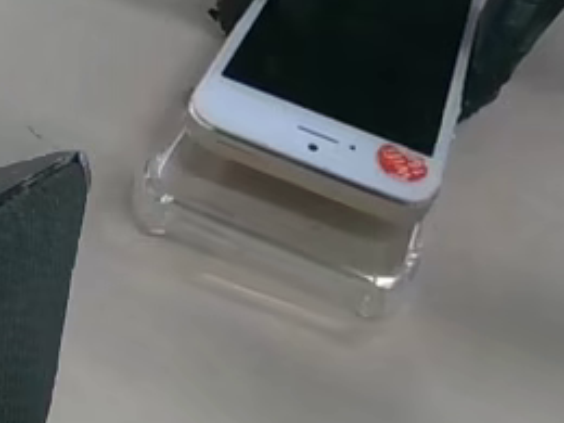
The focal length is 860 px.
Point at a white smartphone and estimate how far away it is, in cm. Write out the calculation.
Location: (330, 90)
Edge pixels: (243, 15), (460, 89)
Span in the image = sqrt((460 - 243)^2 + (89 - 15)^2) = 229 px
Actual span: about 5.5 cm
Depth = focal length * actual span / span in the image = 860 * 5.5 / 229 = 20.7 cm
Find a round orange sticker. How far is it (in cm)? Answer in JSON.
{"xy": [402, 165], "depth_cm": 17.6}
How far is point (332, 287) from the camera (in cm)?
16.7
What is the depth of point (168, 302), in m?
0.16
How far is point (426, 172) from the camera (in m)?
0.18
